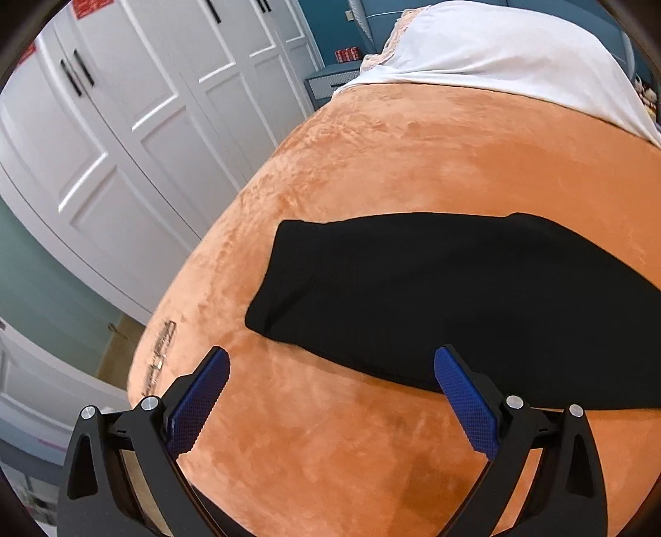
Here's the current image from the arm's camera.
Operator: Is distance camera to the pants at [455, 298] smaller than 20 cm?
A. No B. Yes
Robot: A
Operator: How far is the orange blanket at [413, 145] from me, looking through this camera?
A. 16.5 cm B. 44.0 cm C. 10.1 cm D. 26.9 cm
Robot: B
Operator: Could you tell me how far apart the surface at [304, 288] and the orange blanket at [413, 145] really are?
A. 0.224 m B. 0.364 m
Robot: B
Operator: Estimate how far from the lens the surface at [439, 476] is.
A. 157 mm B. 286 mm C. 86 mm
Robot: A
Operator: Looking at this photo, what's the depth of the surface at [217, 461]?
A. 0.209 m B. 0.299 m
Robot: A
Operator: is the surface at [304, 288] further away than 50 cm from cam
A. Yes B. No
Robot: B
